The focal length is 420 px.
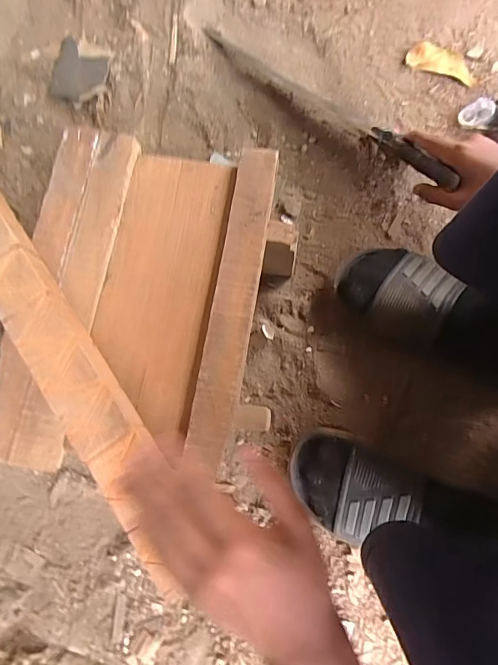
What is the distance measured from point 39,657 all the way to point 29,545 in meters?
0.12

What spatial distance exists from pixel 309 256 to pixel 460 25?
424 mm

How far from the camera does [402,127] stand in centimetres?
59.3

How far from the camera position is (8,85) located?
2.040 ft

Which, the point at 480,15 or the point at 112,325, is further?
the point at 480,15

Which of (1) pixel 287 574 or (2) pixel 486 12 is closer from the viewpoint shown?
(1) pixel 287 574

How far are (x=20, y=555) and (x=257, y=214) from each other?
48.4 centimetres

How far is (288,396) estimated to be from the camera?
0.52m

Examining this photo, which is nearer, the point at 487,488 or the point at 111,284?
the point at 111,284

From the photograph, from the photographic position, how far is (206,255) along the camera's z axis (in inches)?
17.21

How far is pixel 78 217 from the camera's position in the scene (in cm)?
44.4

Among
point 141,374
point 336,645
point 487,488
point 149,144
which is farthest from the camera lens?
point 149,144

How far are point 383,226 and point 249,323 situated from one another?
10.58 inches

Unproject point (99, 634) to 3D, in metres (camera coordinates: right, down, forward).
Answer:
(-0.169, 0.342, 0.472)

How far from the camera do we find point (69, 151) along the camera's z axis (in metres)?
0.45

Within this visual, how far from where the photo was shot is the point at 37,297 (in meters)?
0.38

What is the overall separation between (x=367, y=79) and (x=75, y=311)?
0.53 meters

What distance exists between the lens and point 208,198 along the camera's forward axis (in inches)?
17.88

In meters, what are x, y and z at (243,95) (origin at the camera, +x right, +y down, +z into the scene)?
(-0.008, -0.353, 0.621)

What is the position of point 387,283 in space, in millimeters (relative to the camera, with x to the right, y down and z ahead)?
(158, -56, 473)

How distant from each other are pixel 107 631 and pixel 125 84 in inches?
28.46

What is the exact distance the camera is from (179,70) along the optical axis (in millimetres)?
629

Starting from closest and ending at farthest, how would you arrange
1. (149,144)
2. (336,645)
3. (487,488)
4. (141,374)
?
(336,645) < (141,374) < (487,488) < (149,144)
